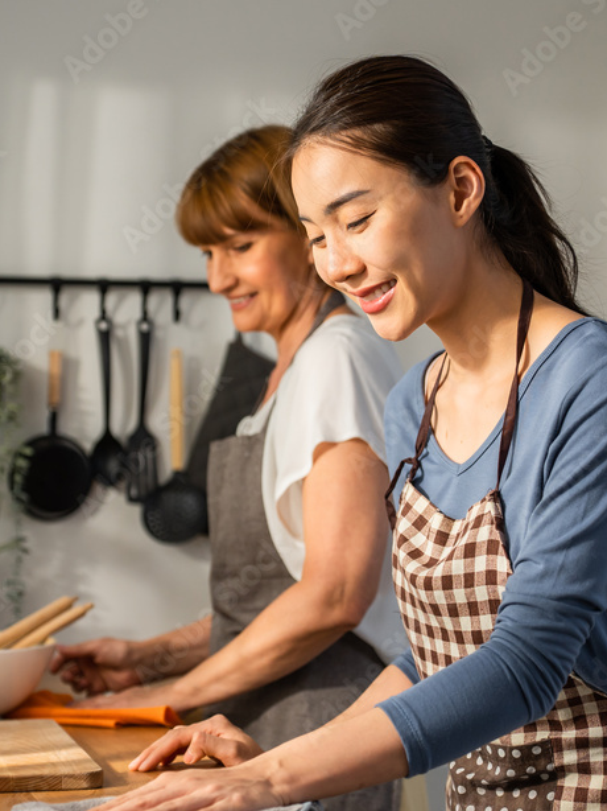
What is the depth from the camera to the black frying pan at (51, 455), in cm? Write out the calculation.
Edges: (60, 353), (12, 494)
Real span across the view ~ 28.8 cm
Apparent span = sqrt((60 - 12)**2 + (494 - 353)**2) = 149 px
Focal length ~ 1120 px
Distance from the camera = focal length * real span / apparent span = 1120 * 28.8 / 149 = 216.5 cm
